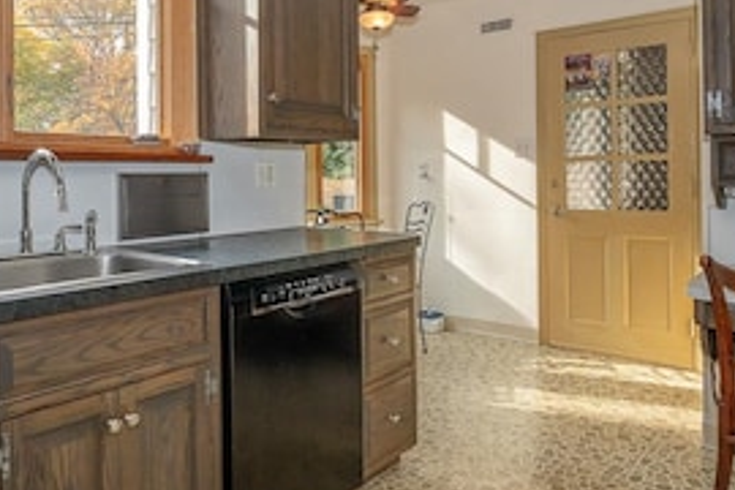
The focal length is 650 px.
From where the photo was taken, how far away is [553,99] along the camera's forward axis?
4516mm

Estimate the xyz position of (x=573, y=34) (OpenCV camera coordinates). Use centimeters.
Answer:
(133, -143, 441)

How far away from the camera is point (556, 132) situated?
4.54 m

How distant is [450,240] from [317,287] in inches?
122

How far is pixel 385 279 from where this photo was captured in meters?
2.54

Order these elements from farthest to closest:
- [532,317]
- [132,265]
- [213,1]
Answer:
[532,317] > [213,1] > [132,265]

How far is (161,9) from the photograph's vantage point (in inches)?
94.2

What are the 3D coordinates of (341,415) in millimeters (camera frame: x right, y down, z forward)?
(-110, 571, 2327)

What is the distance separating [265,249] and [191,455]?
728 mm

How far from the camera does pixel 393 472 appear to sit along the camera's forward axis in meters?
2.75

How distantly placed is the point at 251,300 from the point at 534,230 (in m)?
3.20

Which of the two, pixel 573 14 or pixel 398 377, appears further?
pixel 573 14

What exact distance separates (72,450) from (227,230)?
1286 millimetres

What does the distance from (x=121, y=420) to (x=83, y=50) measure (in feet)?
4.19

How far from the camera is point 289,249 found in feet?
7.34

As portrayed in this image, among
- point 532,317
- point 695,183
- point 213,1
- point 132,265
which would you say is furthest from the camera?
point 532,317

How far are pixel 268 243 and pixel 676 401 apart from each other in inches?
97.1

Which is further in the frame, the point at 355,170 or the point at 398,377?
the point at 355,170

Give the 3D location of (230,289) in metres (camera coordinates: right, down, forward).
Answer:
(-0.40, 0.12, 1.85)

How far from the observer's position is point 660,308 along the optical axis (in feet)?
14.1

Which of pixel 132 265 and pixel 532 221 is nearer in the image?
pixel 132 265

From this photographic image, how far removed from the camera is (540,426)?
332 centimetres

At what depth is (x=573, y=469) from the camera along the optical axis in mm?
2848
